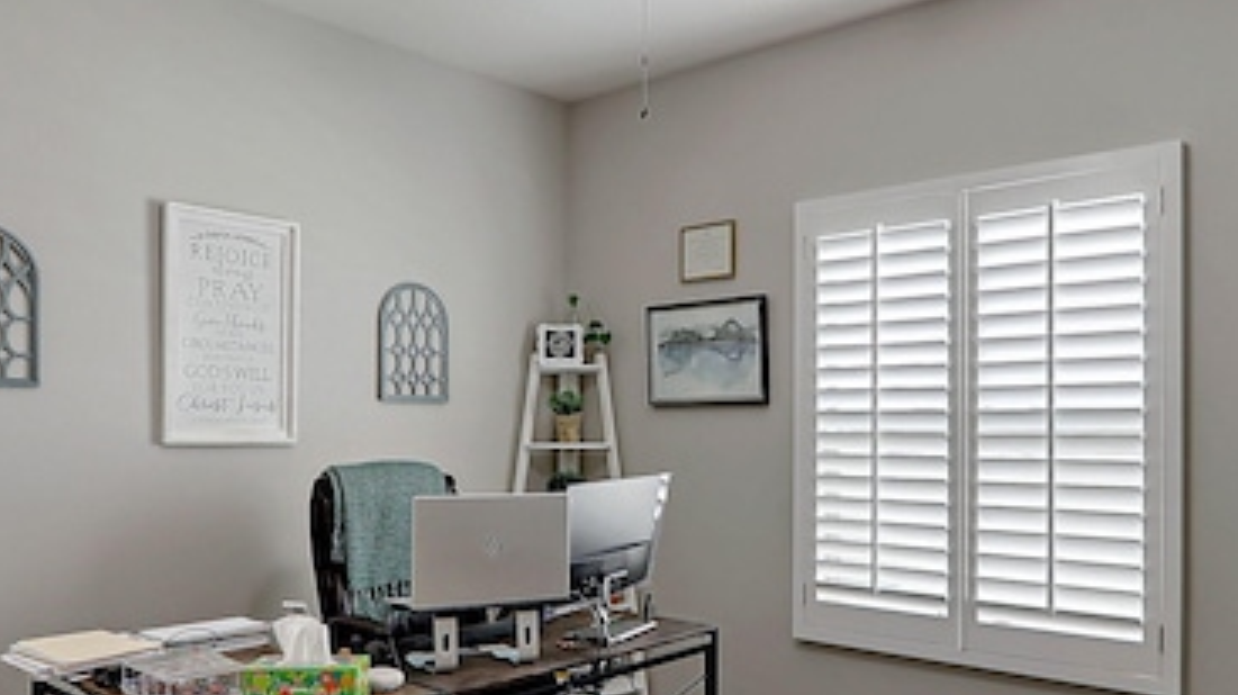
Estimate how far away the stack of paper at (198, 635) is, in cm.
282.6
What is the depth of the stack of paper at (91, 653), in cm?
261.7
